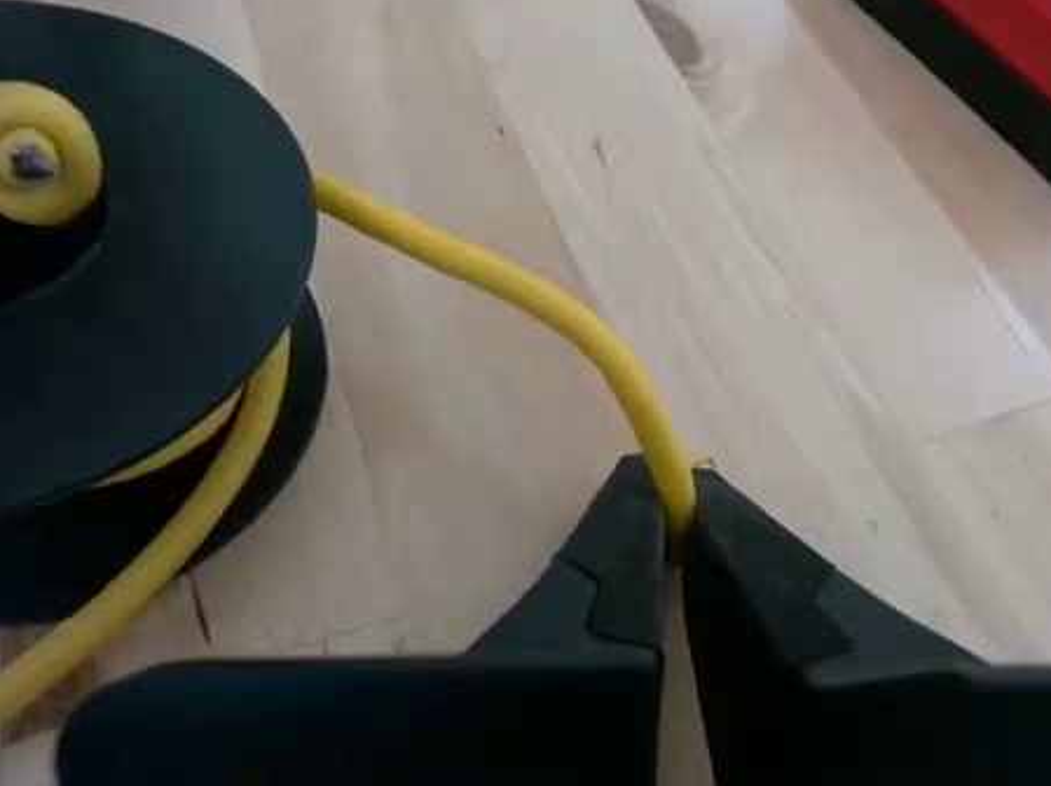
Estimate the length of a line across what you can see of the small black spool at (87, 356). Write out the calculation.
Physical size: about 6.9 cm
Opposite edges: (87, 12), (87, 597)
Apparent size = 597 - 12 = 585 px
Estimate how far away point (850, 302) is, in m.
0.146
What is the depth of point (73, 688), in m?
0.086
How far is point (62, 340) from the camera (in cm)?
7.3
